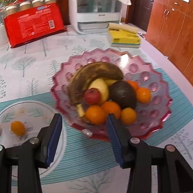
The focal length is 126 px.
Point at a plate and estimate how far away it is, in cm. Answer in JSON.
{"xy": [34, 107], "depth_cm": 30.0}
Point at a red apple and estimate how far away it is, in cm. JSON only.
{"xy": [92, 96], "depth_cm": 22.2}
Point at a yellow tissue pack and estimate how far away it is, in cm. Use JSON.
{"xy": [124, 37], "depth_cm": 47.9}
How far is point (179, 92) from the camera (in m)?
0.33
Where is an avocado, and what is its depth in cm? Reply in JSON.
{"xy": [123, 93], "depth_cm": 24.9}
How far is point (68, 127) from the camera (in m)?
0.27
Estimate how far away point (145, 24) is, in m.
2.55
